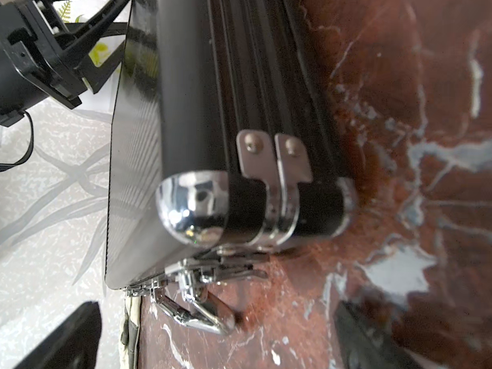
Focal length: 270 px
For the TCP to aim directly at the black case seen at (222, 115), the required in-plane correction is 0.1 centimetres right and 6.4 centimetres up.
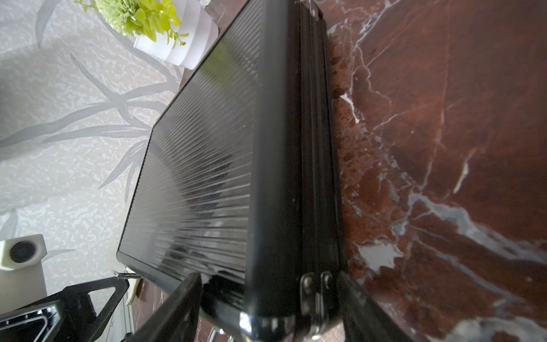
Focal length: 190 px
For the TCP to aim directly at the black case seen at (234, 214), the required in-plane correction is 1.9 centimetres left and 2.0 centimetres up.
